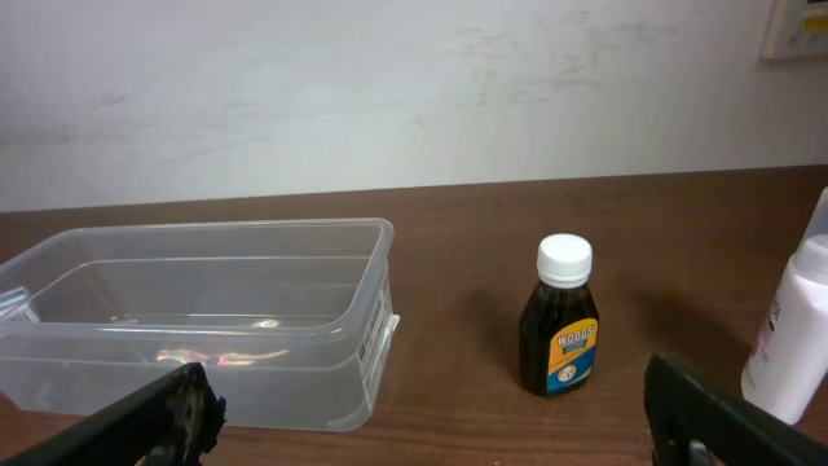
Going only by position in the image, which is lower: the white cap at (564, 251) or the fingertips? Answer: The fingertips are lower in the image.
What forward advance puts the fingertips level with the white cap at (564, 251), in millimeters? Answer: 145 millimeters in the pointing direction.
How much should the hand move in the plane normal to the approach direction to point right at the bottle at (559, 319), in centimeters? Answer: To line the gripper up with the bottle at (559, 319) in its own frame, it should move 8.9 centimeters right and 8.2 centimeters down.
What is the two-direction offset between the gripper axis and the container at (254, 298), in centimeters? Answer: To line the gripper up with the container at (254, 298) in its own frame, it should move 14.7 centimeters left and 14.8 centimeters down.
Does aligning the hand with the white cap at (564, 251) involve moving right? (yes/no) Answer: yes
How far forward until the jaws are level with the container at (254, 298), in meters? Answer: It's 0.257 meters.
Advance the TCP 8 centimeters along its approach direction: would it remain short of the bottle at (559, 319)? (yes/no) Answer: yes
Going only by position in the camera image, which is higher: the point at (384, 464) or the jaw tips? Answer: The jaw tips are higher in the camera image.
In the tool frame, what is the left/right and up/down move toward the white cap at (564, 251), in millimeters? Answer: Move the gripper 89 millimeters right and 41 millimeters down.
